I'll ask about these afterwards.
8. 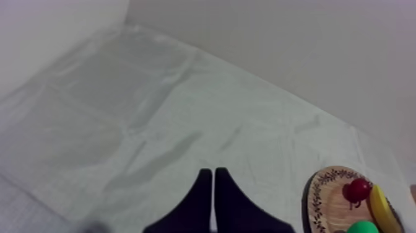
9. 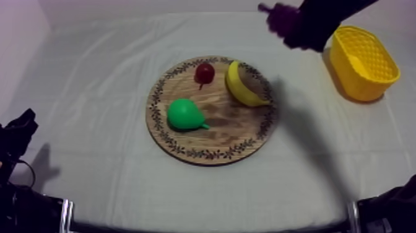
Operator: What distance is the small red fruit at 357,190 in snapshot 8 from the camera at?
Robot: 38.8 cm
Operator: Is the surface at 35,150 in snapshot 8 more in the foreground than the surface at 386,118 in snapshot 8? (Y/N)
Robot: Y
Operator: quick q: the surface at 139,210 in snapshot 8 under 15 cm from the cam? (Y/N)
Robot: N
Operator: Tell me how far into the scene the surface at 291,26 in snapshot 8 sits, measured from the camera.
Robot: 58.2 cm
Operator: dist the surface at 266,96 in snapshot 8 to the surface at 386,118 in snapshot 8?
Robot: 44.8 cm
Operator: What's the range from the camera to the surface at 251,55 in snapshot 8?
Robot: 64.5 cm
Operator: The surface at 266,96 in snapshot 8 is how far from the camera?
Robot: 60.2 cm
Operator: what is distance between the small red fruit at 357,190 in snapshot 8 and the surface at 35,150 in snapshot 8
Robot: 56.7 cm
